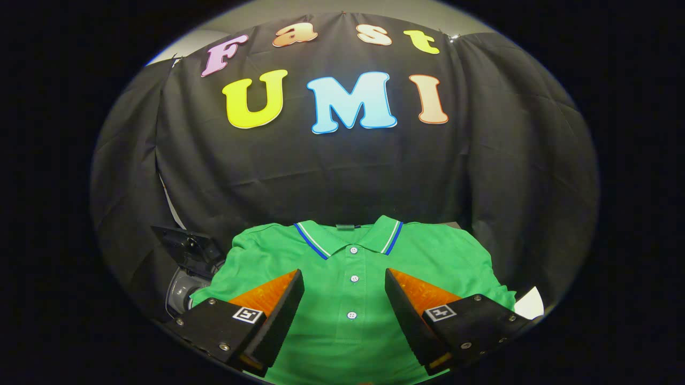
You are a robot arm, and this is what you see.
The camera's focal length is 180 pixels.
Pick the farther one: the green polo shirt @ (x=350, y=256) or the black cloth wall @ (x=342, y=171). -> The black cloth wall.
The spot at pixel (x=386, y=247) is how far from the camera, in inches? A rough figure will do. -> About 8 in.
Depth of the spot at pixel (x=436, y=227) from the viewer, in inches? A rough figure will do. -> About 10 in.
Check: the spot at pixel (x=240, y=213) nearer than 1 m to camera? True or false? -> True.
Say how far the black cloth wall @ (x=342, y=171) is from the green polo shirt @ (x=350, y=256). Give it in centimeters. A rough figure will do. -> About 58 cm.
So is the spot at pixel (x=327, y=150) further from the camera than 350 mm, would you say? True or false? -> True.
